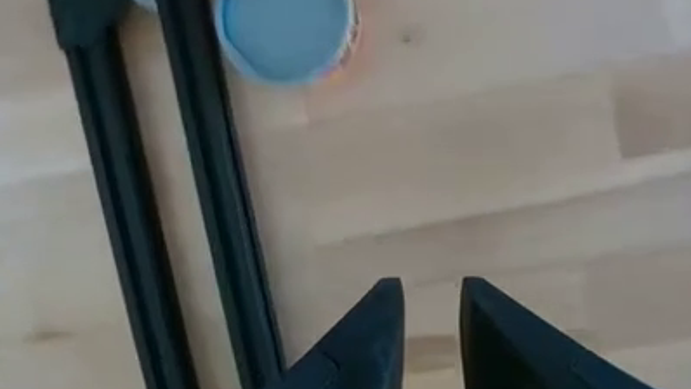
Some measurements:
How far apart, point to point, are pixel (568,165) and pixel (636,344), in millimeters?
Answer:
Approx. 98 mm.
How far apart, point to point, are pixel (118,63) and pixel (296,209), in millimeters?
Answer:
Approx. 121 mm.
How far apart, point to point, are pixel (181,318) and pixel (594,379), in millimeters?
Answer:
Approx. 286 mm.
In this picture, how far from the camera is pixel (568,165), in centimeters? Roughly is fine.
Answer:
Approx. 27 cm.
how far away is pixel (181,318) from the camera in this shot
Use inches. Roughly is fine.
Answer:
Approx. 13 in.
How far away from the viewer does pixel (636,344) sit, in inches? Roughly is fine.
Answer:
Approx. 11 in.
